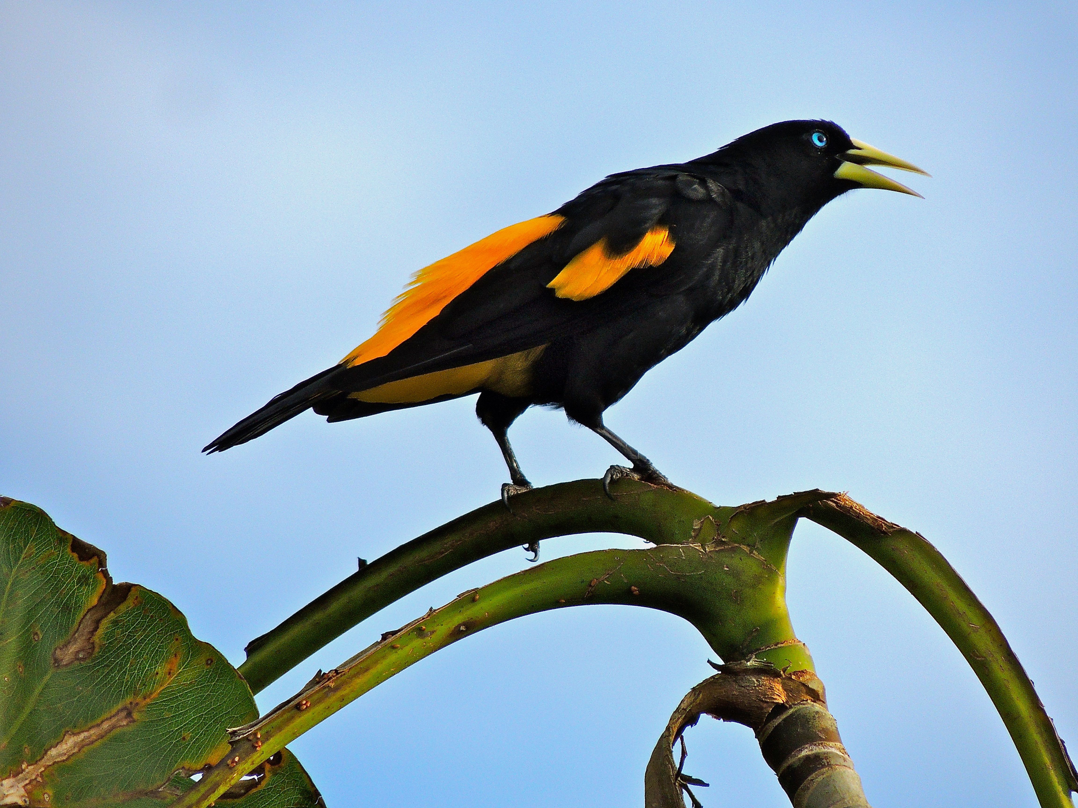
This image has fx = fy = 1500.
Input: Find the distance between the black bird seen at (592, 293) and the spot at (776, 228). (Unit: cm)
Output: 10.2
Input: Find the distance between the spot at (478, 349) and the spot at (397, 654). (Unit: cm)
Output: 17.3
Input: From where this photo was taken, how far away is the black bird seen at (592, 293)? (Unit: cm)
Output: 53.0
